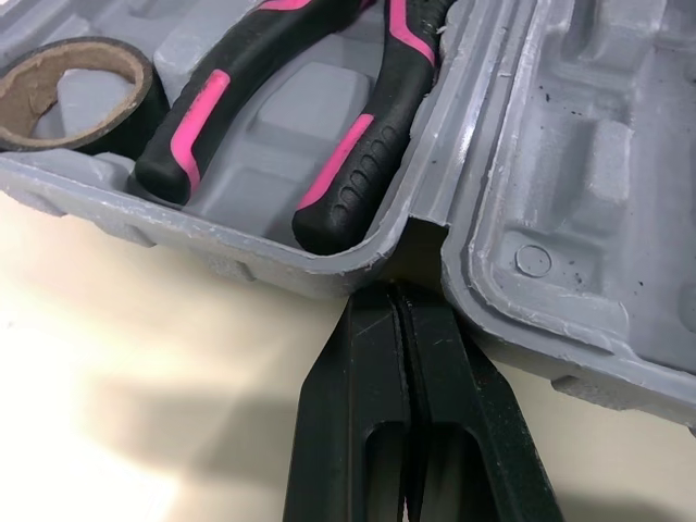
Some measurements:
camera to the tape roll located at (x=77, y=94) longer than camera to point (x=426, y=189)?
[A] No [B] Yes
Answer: [B] Yes
